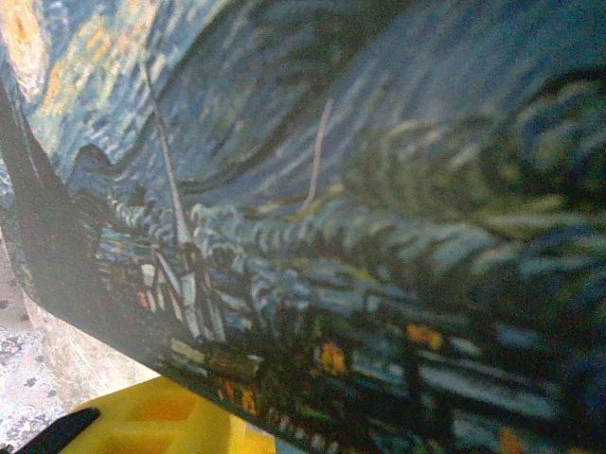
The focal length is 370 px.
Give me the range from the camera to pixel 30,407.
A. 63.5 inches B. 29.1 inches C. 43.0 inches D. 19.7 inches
D
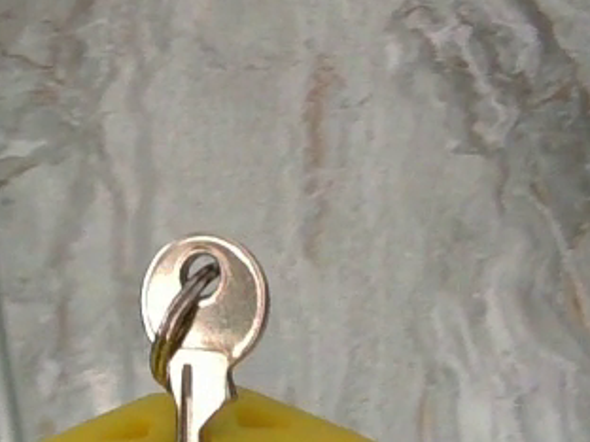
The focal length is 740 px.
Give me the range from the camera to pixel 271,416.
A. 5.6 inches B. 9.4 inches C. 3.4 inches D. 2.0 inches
C
